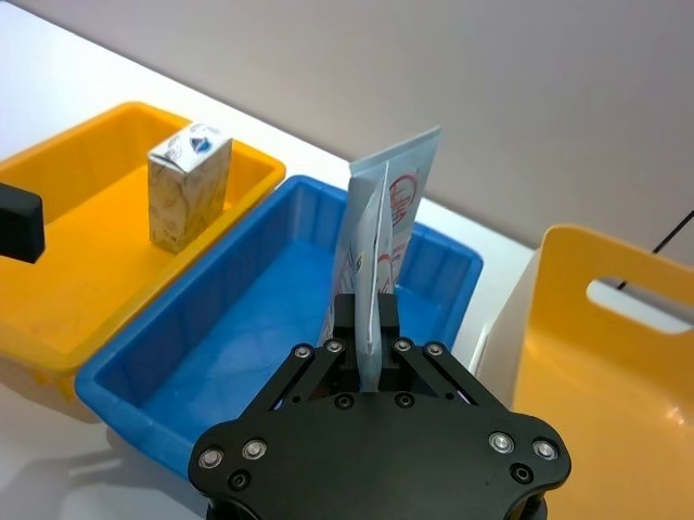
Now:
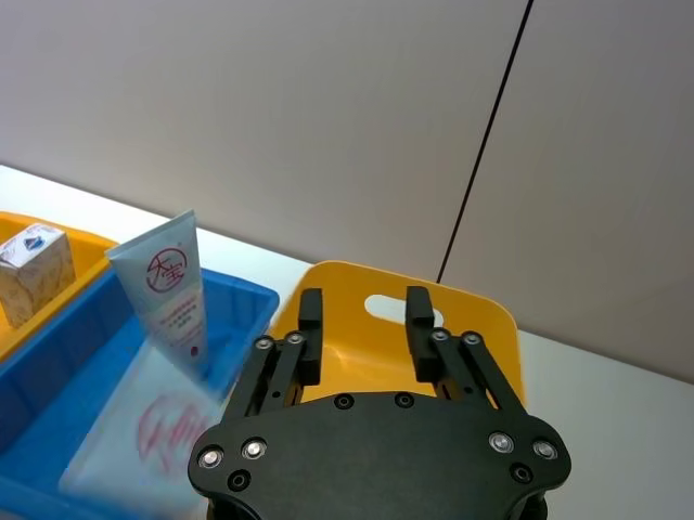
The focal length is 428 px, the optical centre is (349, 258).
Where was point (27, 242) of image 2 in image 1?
[194, 142]
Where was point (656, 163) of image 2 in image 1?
out of view
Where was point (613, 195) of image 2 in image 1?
out of view
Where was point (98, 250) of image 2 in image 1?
[251, 167]
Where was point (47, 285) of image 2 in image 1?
[204, 198]
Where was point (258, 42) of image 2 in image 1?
out of view
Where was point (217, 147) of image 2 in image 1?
[408, 60]
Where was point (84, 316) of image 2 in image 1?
[246, 244]
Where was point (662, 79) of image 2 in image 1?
out of view
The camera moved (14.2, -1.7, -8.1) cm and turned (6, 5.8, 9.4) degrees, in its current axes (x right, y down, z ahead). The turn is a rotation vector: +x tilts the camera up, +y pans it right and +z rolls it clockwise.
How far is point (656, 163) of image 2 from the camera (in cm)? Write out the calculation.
In image 1: out of view, so can't triangulate
Depth by eye ≈ 35.2 cm
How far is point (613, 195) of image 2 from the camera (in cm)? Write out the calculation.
In image 1: out of view, so can't triangulate
Depth by eye ≈ 38.0 cm
